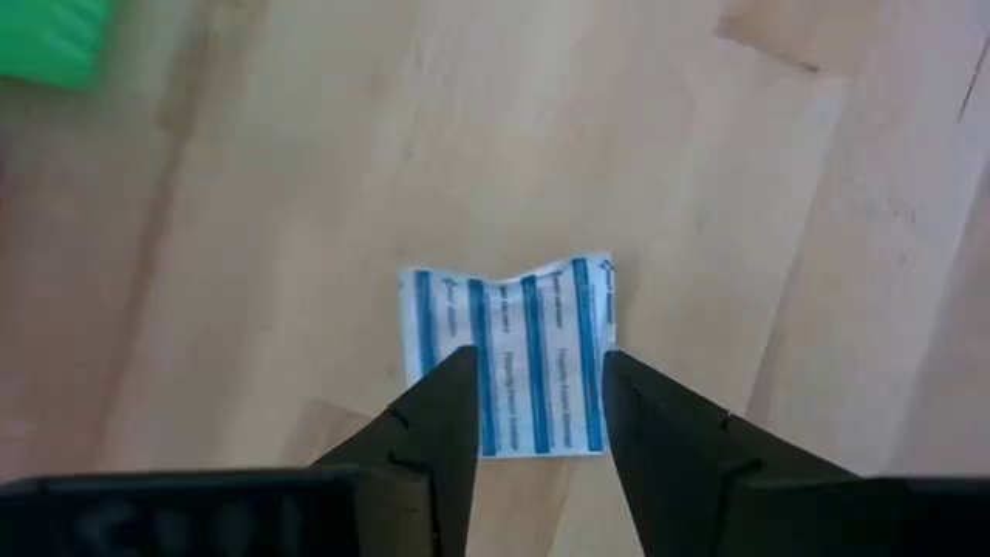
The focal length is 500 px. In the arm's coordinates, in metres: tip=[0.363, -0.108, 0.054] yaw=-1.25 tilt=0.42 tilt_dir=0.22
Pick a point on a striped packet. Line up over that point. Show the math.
Striped packet: pixel (534, 317)
Going straight down, the gripper lands at: (528, 356)
Offset right in the image ≈ 0.002 m
Offset up in the image ≈ 0.012 m
Image right, in the arm's axes = (cos(yaw), sin(yaw)) = (cos(-1.25), sin(-1.25)) = (0.315, -0.949)
Image up, in the arm's axes = (-sin(yaw), cos(yaw)) = (0.949, 0.315)
Move = offset right × image right + offset up × image up = 0.002 × (0.315, -0.949) + 0.012 × (0.949, 0.315) = (0.012, 0.002) m
Target = tip + move = (0.363, -0.108) + (0.012, 0.002) = (0.375, -0.106) m
Distance to move = √(0.012² + 0.002²) = 0.012 m
Lined up to begin with (within 0.02 m)? 0.012 < 0.02, so yes
